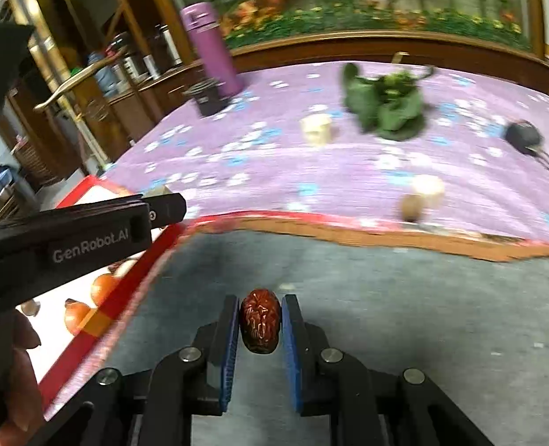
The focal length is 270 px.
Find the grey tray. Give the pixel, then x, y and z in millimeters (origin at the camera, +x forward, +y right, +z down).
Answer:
[415,298], at (156, 92, 47)

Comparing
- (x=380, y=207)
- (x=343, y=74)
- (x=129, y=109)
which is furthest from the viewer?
(x=129, y=109)

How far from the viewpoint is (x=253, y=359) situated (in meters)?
0.156

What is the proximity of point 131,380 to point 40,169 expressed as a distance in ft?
14.461

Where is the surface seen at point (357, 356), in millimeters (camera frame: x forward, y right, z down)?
(143, 50, 78)

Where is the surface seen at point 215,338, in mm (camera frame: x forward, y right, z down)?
(85, -20, 39)

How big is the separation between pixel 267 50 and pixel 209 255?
121.0 centimetres

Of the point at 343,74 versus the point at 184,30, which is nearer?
the point at 343,74

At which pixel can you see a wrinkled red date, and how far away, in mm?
(259,326), 107 mm

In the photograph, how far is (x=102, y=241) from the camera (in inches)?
3.35

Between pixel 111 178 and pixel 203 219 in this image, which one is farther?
pixel 111 178

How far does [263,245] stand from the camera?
21.3 cm

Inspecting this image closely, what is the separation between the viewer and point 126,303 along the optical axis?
0.680 ft

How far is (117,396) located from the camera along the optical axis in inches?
2.07

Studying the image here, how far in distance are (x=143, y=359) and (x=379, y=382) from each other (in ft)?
0.569

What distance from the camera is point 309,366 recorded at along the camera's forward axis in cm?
7.3

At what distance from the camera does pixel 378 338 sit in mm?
146

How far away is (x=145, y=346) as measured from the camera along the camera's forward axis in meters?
0.175

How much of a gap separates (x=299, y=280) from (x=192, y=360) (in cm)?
12.4
